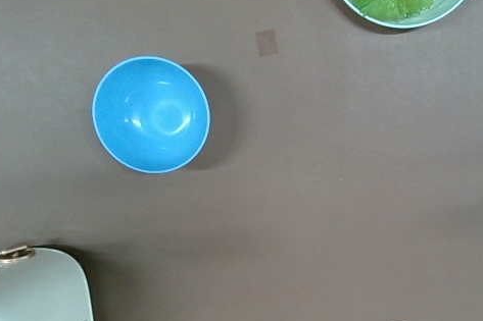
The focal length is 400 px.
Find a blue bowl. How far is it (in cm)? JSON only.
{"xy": [149, 108], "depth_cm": 49.3}
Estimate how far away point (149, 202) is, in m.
0.526
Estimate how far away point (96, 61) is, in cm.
48.9
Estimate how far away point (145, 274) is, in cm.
54.5
